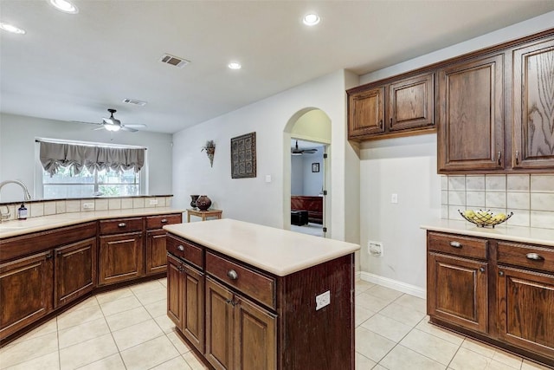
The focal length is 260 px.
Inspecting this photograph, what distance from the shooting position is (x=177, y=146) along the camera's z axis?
23.5 ft

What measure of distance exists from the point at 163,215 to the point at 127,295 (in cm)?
100

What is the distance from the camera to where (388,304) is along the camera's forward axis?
280cm

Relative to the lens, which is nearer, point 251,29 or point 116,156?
point 251,29

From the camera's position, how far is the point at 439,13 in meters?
2.18

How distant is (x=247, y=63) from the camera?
312 cm

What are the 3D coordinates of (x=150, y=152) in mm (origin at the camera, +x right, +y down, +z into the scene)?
(-3364, -873, 7008)

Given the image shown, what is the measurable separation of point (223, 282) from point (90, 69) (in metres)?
3.25

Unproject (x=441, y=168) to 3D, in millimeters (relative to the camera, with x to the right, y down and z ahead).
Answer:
(1563, -157, 2518)

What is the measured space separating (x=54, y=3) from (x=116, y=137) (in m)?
4.99

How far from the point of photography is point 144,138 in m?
6.91

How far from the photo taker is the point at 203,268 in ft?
5.80

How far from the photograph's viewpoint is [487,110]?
224cm

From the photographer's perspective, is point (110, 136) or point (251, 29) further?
point (110, 136)

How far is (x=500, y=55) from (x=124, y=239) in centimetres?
418

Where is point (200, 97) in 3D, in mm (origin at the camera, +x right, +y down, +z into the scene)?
(-1260, -1438, 4344)

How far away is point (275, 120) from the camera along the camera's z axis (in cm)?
422

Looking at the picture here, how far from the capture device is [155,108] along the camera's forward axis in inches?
196

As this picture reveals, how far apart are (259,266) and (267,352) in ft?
1.32

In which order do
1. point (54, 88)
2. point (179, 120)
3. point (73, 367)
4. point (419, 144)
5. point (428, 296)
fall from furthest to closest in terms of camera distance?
point (179, 120) → point (54, 88) → point (419, 144) → point (428, 296) → point (73, 367)

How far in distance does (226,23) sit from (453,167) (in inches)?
95.1

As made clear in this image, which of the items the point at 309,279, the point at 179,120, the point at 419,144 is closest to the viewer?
the point at 309,279
